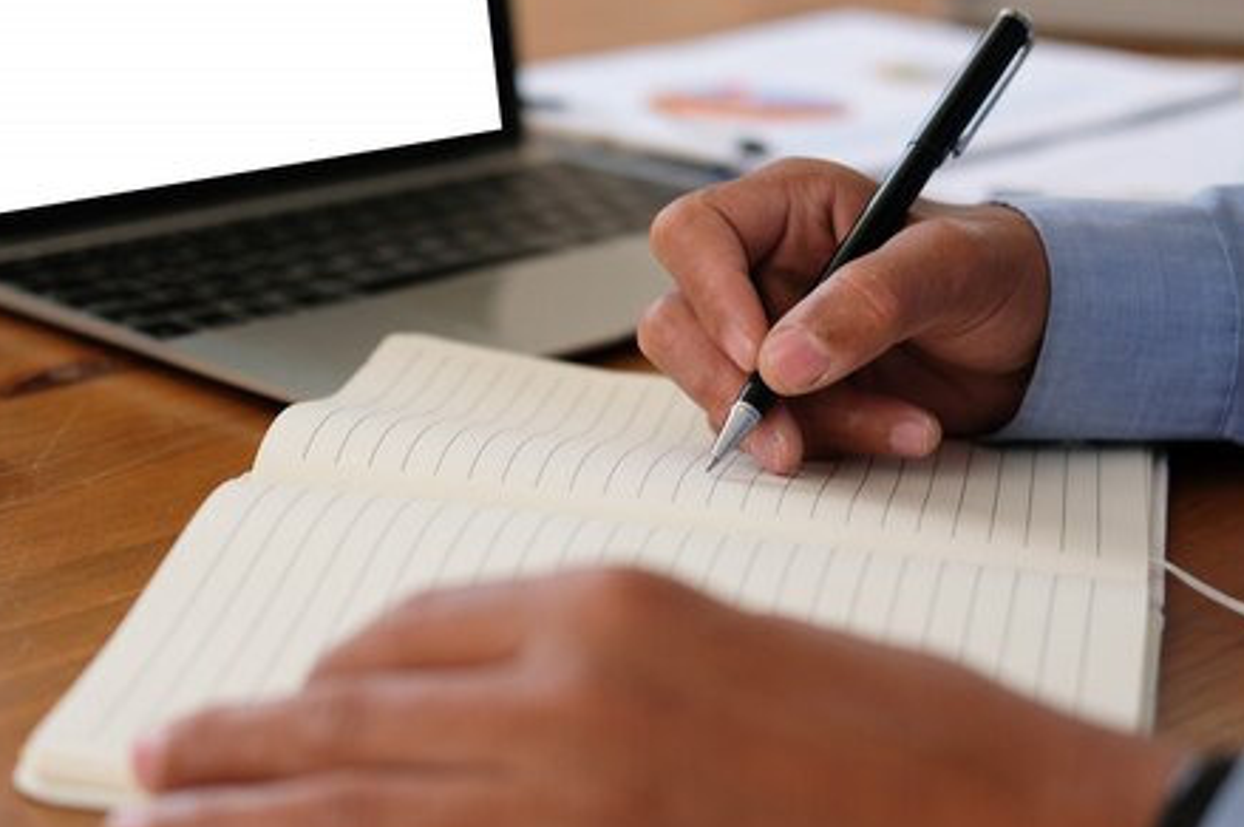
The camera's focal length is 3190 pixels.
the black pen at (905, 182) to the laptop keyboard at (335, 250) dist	7.6 inches
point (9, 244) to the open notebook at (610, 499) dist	9.9 inches
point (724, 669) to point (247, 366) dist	10.2 inches
